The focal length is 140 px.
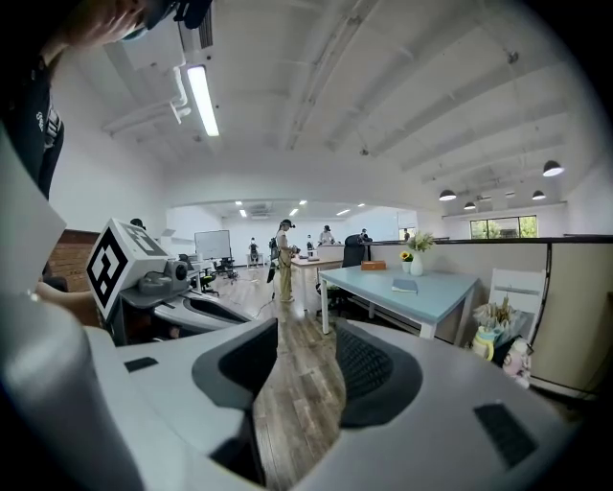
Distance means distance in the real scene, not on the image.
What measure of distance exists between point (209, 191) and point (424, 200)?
6767mm

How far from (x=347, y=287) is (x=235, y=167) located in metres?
3.235

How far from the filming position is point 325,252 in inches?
118.60

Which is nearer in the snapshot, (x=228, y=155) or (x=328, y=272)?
(x=328, y=272)

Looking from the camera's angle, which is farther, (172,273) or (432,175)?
(432,175)

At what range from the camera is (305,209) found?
571.2cm

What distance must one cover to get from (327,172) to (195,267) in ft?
13.158

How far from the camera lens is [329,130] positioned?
2.622 meters

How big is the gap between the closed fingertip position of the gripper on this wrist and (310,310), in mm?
2285

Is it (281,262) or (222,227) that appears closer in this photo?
(281,262)

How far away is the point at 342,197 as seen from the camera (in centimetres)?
354.4

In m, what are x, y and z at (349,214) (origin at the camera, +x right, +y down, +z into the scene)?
(1.827, -1.439, 5.805)

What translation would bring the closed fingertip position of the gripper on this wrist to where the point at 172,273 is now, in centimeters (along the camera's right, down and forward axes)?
(-13.8, -2.6, 1.8)

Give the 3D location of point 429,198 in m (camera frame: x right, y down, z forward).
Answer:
(4.787, -1.921, 4.399)

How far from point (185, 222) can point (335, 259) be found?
154.93 inches

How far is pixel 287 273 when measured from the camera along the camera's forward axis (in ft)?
8.443

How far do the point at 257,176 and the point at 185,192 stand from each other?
5.265ft

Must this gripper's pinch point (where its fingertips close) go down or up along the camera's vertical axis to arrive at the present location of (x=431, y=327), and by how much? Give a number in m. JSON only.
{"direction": "down", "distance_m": 0.266}

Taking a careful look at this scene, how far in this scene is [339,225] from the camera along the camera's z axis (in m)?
5.906

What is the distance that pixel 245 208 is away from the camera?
527.3cm

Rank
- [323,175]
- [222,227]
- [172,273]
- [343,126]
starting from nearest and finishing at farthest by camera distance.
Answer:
1. [172,273]
2. [343,126]
3. [323,175]
4. [222,227]

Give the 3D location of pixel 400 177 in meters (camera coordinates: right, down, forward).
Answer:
(3.231, -2.400, 4.085)

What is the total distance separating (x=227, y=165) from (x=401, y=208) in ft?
18.044

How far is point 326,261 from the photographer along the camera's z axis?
7.871 ft

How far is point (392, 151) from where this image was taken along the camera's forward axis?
336.2 centimetres

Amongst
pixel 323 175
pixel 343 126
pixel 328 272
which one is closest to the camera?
pixel 328 272

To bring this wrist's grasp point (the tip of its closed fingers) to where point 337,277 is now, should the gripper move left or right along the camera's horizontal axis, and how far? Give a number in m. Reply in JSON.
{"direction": "right", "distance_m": 0.279}
